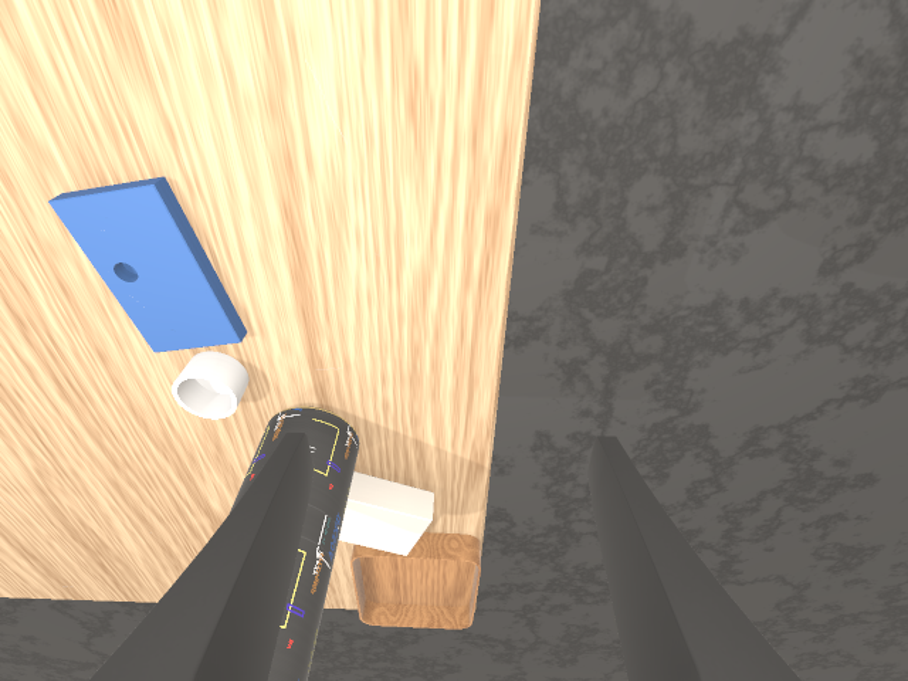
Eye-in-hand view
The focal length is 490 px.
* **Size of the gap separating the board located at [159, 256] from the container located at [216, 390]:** 0.8cm
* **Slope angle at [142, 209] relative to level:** 0°
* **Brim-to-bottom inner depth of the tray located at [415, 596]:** 1.7cm
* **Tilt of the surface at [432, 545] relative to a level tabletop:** 90°
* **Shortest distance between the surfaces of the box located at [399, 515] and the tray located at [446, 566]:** 0.5cm
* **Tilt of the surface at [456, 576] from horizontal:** 0°
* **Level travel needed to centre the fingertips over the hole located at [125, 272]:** 14.2cm
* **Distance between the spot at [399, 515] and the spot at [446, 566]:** 10.6cm
